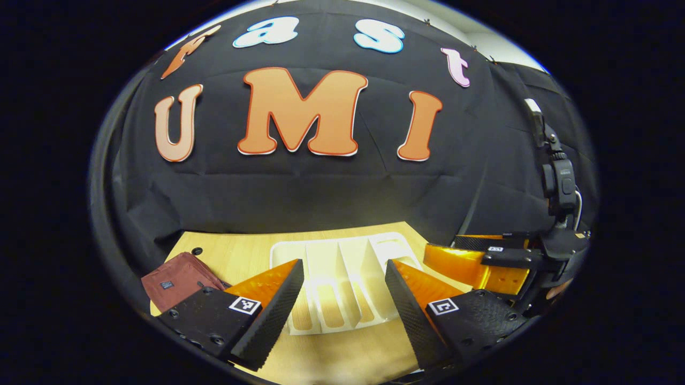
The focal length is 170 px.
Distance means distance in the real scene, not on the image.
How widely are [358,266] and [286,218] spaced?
0.341 meters

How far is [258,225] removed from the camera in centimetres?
62.4

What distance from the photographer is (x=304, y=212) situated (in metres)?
0.633

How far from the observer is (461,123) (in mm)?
573

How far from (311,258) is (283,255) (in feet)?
0.250

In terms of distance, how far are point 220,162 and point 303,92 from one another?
0.352 meters

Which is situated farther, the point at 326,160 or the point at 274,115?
the point at 326,160

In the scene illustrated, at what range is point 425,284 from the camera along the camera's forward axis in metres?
0.092

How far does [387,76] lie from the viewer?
1.366ft

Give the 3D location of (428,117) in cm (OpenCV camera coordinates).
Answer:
(33.2, -33.5, 52.7)

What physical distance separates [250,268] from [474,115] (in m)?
1.228

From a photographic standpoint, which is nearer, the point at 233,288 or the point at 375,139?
the point at 233,288

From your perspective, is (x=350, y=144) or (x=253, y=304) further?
(x=350, y=144)

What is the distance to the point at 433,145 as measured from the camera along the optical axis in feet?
1.957

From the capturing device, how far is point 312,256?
1.401 feet

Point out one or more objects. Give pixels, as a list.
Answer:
- dark red schoolbag (176,278)
- counter (342,353)

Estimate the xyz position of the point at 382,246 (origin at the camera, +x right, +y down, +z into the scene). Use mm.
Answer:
(109, 157, 431)

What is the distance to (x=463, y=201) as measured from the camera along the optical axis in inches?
32.51
